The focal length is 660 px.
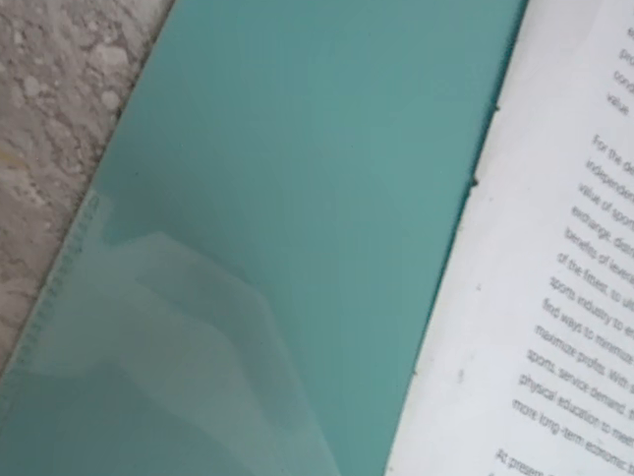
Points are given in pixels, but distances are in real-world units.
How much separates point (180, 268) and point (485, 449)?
3.81 inches

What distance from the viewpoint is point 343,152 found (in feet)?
0.504

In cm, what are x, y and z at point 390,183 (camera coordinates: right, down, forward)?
(1.5, -1.1, 16.2)

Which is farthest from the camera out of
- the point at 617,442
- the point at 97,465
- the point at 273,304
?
the point at 617,442

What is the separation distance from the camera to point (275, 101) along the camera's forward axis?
0.142 meters

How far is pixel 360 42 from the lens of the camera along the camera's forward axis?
159mm

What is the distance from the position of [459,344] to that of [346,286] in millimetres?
39

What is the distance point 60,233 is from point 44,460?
3.7cm

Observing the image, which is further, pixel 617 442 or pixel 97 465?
pixel 617 442

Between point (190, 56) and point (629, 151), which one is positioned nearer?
point (190, 56)

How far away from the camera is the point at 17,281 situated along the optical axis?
10.3 centimetres

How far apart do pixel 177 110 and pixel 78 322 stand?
0.140 ft

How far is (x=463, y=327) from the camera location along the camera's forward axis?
0.575ft

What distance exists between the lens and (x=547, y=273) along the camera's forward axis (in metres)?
0.198

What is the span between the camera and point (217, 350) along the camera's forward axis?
128mm

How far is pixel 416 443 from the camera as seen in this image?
6.40 inches

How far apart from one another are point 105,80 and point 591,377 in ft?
0.517

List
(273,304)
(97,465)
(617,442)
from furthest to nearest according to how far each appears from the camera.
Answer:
1. (617,442)
2. (273,304)
3. (97,465)

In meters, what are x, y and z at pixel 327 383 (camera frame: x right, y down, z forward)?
(0.001, 0.030, 0.146)

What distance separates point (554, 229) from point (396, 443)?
7.7cm

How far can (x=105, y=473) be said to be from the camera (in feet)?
0.363

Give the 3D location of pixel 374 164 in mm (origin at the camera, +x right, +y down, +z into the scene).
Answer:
(11, -15, 159)
